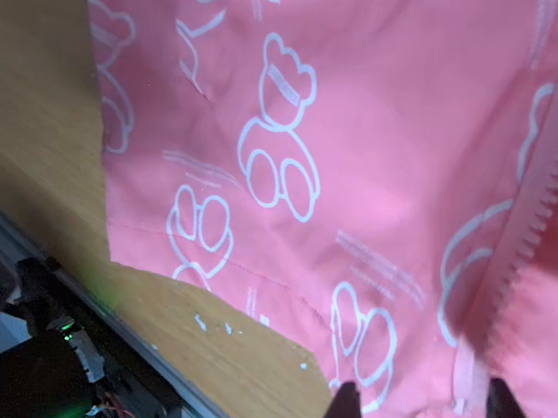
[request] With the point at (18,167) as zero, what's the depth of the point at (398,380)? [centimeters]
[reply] -24.8 centimetres
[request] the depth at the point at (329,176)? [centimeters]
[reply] 14.1 centimetres
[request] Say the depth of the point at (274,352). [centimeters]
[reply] 21.9 centimetres
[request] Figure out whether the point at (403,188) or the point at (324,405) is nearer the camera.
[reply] the point at (403,188)
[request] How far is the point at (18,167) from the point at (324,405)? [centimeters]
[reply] 29.3 centimetres
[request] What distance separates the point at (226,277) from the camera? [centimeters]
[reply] 20.1 centimetres
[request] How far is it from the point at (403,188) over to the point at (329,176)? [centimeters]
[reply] 2.7 centimetres
